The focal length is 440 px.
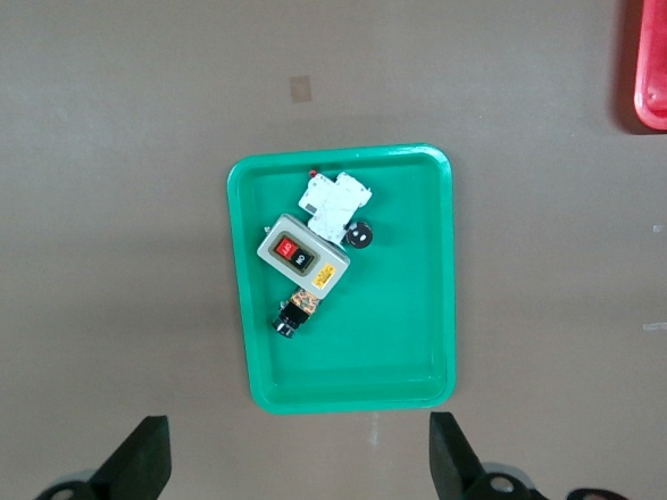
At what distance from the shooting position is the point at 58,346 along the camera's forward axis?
59.1cm

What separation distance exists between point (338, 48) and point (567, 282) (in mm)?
403

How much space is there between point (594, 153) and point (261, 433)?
56.0cm

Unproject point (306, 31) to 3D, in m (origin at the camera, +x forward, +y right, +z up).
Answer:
(0.508, -0.031, 0.252)

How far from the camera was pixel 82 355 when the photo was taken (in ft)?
1.944

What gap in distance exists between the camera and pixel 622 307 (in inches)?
22.08

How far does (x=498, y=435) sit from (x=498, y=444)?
0.014 m

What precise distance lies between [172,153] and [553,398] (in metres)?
0.589

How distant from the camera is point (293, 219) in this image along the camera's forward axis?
1.687 feet

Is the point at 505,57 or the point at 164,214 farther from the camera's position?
the point at 164,214

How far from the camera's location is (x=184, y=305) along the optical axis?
0.575 metres

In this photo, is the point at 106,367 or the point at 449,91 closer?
the point at 449,91

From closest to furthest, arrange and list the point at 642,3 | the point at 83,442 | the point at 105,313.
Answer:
the point at 642,3 → the point at 105,313 → the point at 83,442

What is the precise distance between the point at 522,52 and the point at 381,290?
32.3 centimetres

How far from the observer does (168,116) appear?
20.86 inches

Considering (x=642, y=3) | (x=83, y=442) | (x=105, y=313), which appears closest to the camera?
(x=642, y=3)

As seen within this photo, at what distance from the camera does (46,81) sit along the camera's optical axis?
1.725ft

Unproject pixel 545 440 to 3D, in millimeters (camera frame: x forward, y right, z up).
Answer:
(598, 292, -261)

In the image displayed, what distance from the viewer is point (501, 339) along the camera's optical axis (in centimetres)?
57.3

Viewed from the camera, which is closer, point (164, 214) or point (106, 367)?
point (164, 214)

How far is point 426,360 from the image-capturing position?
1.900 feet

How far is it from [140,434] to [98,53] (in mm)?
529

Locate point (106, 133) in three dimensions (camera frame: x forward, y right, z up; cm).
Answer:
(53.6, -27.8, 14.3)
